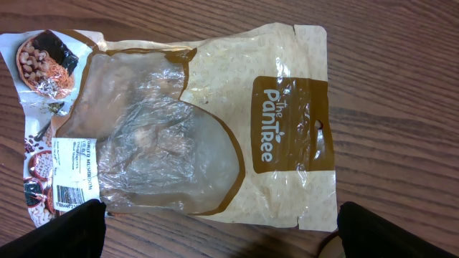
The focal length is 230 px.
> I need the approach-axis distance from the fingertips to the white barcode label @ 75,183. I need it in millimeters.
50 mm.
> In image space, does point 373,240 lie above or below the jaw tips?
Below.
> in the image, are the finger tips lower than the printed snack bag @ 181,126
Yes.
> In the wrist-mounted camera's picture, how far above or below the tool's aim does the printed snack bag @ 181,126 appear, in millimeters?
10 mm up.
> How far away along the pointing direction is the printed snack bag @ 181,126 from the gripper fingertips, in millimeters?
65 mm.
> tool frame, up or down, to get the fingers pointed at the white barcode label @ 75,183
Down.
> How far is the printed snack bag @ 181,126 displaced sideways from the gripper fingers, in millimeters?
30 mm left.
